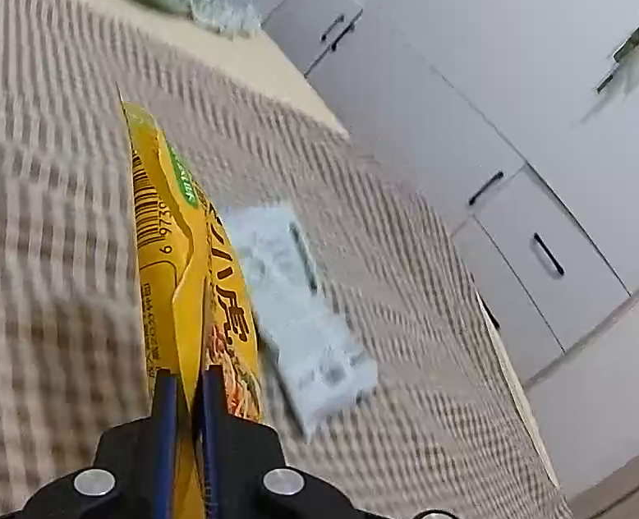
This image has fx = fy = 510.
Relative to the camera, the surface at column 512, row 106 sits at a depth of 120.4 cm.
From where the picture was taken, the surface at column 502, row 285 is about 114.3 cm away.
The distance of the yellow snack wrapper near column 185, row 233 from the surface at column 593, row 360 is about 108.2 cm.
Between the yellow snack wrapper near column 185, row 233 and the surface at column 184, row 38, the object deeper in the scene is the surface at column 184, row 38.
Measured point to point, the surface at column 512, row 106 and the surface at column 195, row 502 are 130.0 cm apart.
